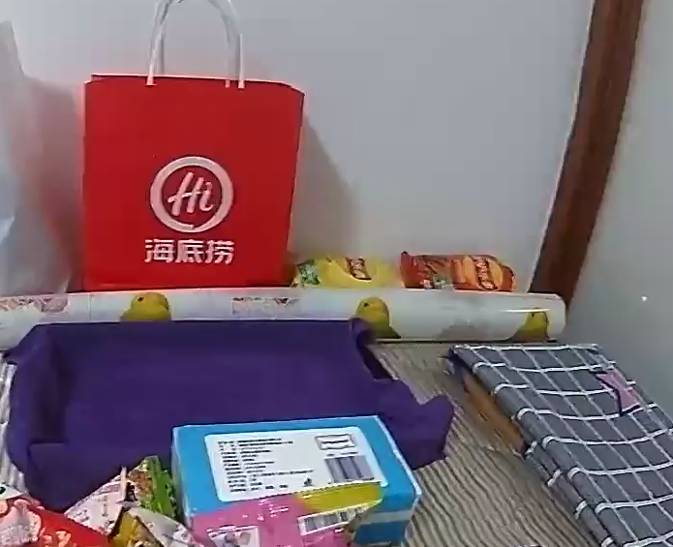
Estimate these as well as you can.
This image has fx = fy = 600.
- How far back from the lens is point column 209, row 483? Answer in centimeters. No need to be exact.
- I'd estimate 35 cm.
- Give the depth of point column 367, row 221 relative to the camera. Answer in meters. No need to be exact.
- Close to 0.82 m.
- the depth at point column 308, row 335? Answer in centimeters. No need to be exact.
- 63 cm or so.
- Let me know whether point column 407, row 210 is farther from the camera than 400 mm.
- yep
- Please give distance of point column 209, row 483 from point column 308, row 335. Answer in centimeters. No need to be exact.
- roughly 29 cm
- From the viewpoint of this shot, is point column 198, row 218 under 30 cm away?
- nope
